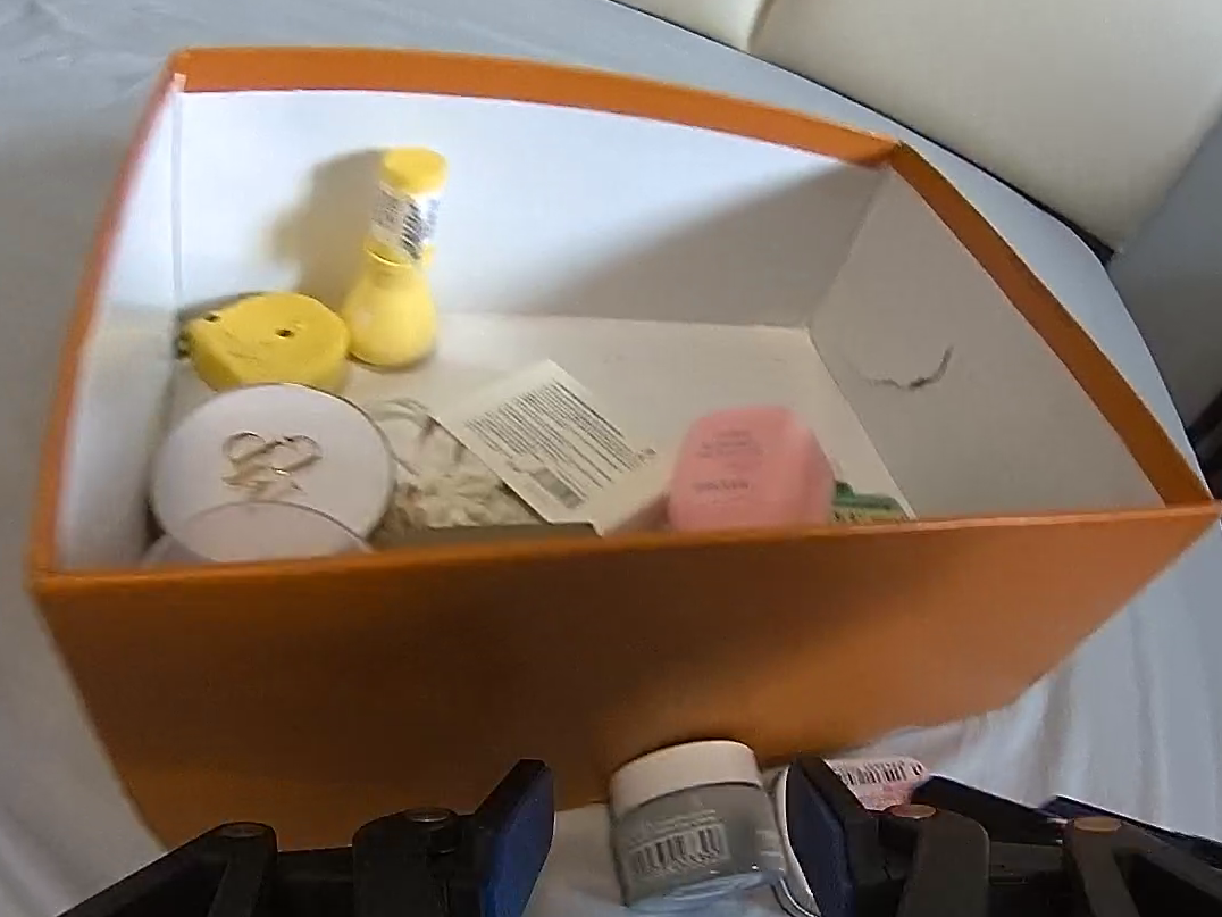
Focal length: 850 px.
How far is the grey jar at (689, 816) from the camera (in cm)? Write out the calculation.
True size: about 3.8 cm
Edge pixels: (674, 746), (708, 898)
Size in pixels = sqrt((708 - 674)^2 + (898 - 746)^2) = 156 px
Depth = focal length * true size / size in pixels = 850 * 3.8 / 156 = 20.7 cm
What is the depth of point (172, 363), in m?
0.26
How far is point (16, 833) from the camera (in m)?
0.16
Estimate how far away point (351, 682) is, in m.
0.13
